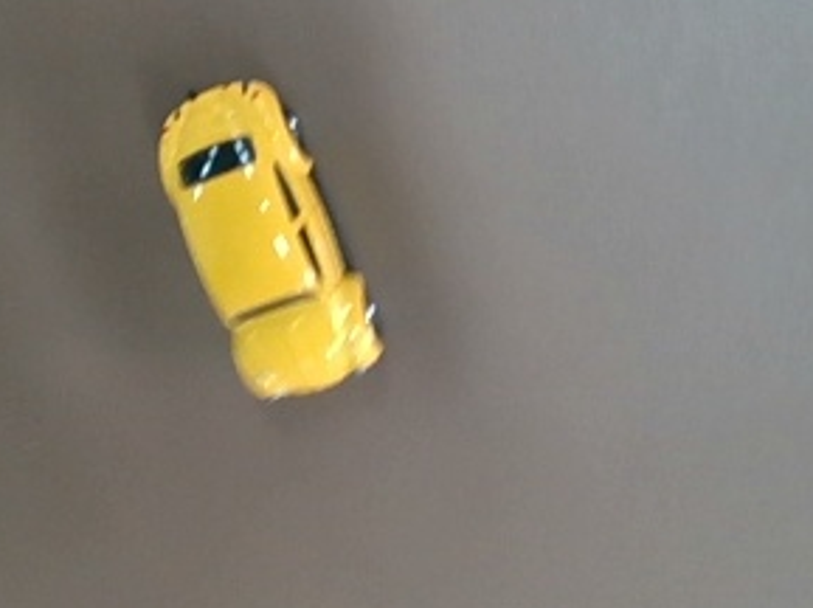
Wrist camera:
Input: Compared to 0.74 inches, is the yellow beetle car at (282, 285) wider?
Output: Yes.
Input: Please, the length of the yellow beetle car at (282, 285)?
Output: 4.1 inches.
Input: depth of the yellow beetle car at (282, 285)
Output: 13.4 inches.
